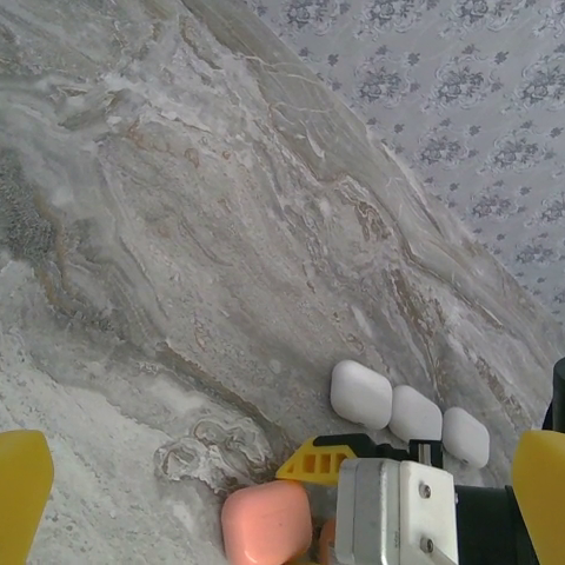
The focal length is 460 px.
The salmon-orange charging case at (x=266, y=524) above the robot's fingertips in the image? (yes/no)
no
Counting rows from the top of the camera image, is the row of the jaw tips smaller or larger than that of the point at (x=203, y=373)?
larger
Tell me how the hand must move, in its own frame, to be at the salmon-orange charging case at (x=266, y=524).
0.1 in to the left, then 6.4 in down, then 4.1 in forward
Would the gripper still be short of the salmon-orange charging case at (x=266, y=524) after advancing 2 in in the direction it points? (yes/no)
yes
